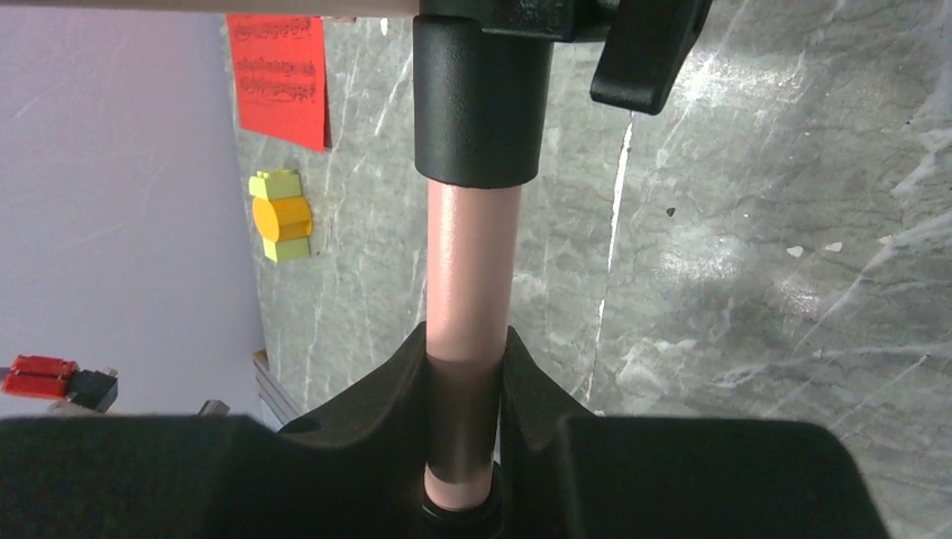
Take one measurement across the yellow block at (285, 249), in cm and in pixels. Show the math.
Actual span ≈ 4.0 cm
Edges: (264, 250), (309, 248)
Span in pixels = sqrt((309 - 264)^2 + (250 - 248)^2) = 45 px
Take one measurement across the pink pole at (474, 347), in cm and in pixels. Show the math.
Actual span ≈ 1.6 cm
Edges: (427, 343), (503, 350)
Span in pixels = sqrt((503 - 427)^2 + (350 - 343)^2) = 76 px
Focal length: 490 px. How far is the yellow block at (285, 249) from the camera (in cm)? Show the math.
Depth = focal length * actual span / span in pixels = 490 * 4.0 / 45 = 43.6 cm
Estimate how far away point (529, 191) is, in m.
0.242
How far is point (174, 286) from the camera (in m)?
0.601
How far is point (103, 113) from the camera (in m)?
0.503
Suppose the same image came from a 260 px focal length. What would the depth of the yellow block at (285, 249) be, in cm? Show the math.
Depth = focal length * actual span / span in pixels = 260 * 4.0 / 45 = 23.1 cm
